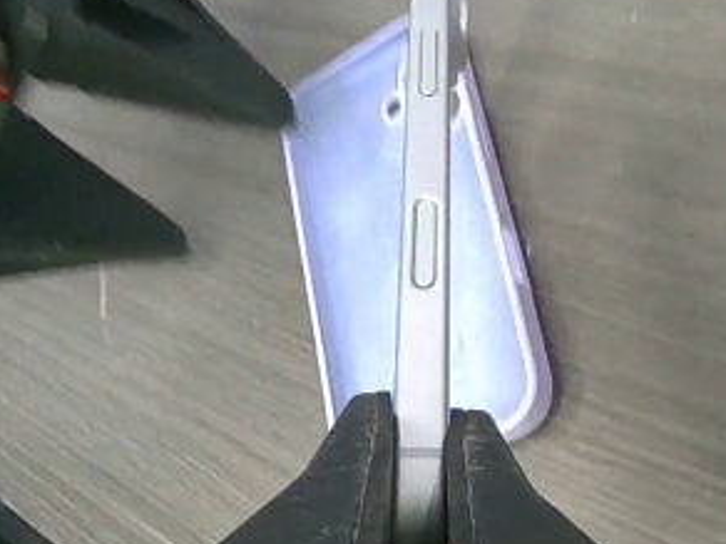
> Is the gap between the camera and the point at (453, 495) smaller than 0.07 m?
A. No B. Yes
A.
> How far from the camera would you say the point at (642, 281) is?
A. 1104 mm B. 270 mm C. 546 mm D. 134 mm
B.
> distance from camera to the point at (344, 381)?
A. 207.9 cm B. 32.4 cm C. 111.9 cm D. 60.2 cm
B.
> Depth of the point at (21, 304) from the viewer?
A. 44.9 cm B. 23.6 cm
A.
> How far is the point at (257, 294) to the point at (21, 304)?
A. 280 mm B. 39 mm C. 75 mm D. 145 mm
D.
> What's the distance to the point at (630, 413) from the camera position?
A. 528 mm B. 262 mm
B.
